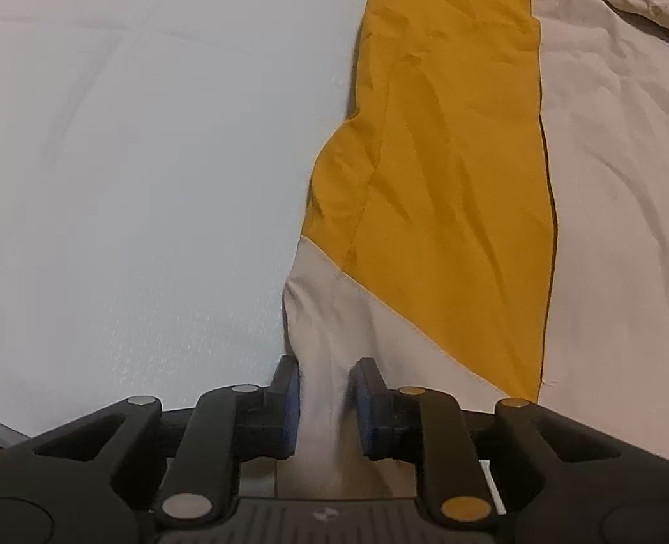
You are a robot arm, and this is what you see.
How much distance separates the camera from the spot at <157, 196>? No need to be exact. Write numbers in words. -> One hundred eighty-nine millimetres
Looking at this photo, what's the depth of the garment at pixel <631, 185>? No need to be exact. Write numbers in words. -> Two hundred twenty-eight millimetres
